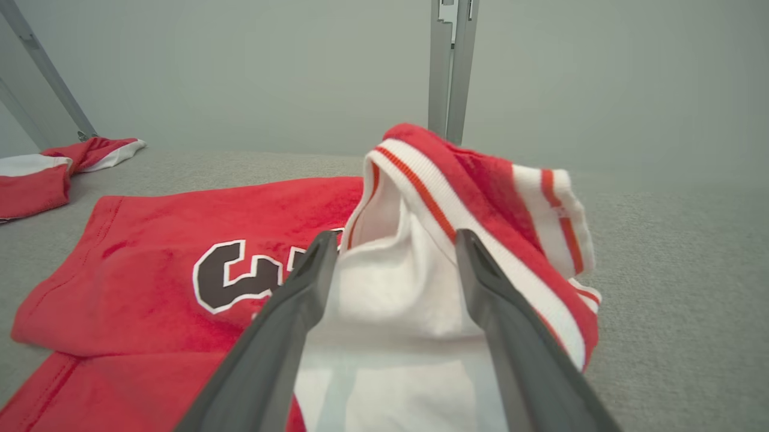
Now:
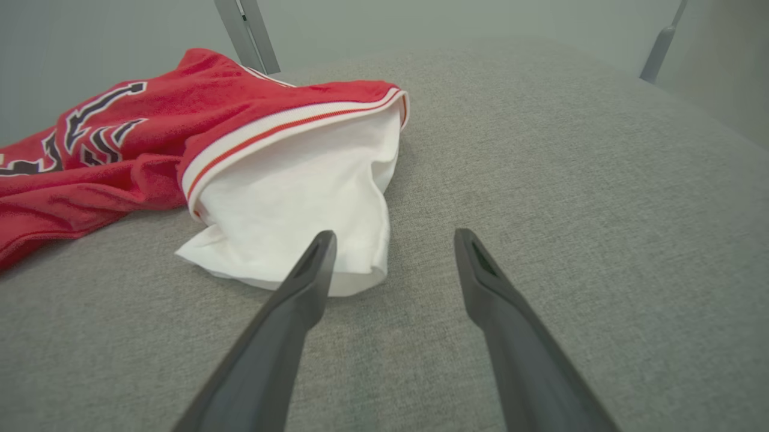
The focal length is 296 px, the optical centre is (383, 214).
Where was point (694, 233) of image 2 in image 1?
out of view
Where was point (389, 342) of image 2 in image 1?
out of view
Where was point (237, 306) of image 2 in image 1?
out of view
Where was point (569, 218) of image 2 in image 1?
out of view
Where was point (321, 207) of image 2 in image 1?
out of view
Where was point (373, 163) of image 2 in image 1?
out of view
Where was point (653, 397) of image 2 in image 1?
out of view
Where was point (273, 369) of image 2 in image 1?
on the gripper
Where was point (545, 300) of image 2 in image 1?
out of view
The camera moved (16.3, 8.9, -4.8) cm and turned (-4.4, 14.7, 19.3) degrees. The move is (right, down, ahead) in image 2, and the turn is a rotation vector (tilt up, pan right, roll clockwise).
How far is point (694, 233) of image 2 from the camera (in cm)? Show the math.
In image 1: out of view, so can't triangulate
Depth ≈ 15.4 cm
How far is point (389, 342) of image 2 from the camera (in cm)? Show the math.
In image 1: out of view, so can't triangulate
Depth ≈ 13.2 cm
